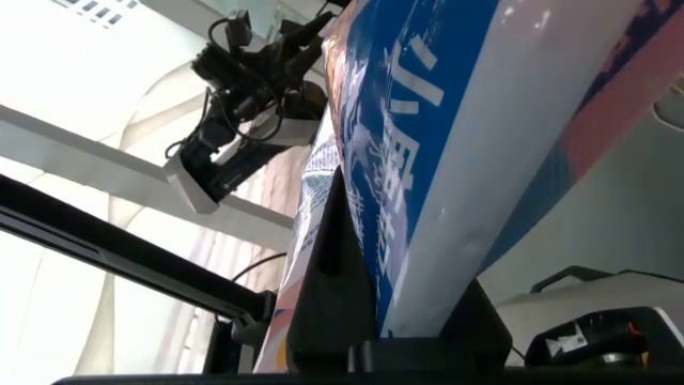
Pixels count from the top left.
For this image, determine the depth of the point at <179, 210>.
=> 58.0 in from the camera.
